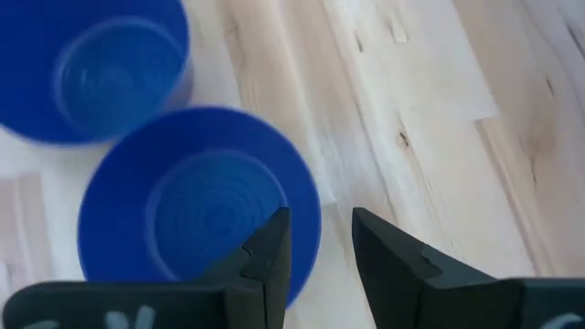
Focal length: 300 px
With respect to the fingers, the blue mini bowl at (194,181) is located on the left.
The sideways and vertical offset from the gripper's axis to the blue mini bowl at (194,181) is 7.5 centimeters to the left and 2.0 centimeters down.
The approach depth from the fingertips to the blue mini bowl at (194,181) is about 7.8 centimeters.
